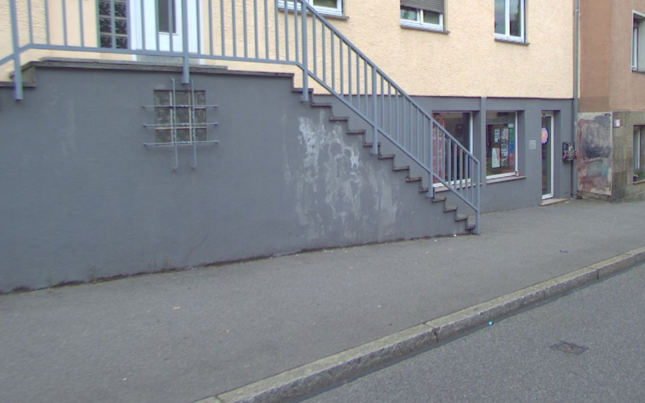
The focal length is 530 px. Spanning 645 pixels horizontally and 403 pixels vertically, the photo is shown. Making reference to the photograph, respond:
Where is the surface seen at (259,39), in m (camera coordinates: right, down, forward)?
(-0.90, -2.22, 7.40)

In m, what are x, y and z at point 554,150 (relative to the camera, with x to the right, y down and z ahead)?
(5.90, -1.25, 13.05)

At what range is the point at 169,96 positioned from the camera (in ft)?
17.9

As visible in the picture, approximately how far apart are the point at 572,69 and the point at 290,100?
9.57 m

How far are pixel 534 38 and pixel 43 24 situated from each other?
1007 centimetres

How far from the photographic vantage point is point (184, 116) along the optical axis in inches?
221

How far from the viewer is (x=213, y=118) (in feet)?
18.9

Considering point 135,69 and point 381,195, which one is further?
point 381,195

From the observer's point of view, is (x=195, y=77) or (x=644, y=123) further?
(x=644, y=123)

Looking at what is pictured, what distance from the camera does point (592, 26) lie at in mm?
12754

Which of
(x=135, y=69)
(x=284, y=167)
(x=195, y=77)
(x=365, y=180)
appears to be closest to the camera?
(x=135, y=69)

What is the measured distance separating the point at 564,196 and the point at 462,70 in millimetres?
5009

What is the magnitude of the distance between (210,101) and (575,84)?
1075cm

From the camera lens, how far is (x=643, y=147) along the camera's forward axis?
1467 centimetres

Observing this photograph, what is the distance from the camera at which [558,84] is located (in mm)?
12494

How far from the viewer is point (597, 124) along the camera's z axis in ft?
42.8

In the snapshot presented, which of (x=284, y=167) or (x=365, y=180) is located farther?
(x=365, y=180)

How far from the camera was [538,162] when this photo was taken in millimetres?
12257

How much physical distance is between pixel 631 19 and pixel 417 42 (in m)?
7.65

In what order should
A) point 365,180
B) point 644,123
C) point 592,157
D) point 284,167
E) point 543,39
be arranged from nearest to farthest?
point 284,167, point 365,180, point 543,39, point 592,157, point 644,123

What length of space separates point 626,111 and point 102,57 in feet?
41.3

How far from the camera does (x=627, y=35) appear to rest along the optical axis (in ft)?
42.9

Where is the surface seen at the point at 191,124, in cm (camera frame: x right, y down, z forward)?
(-139, -79, 563)
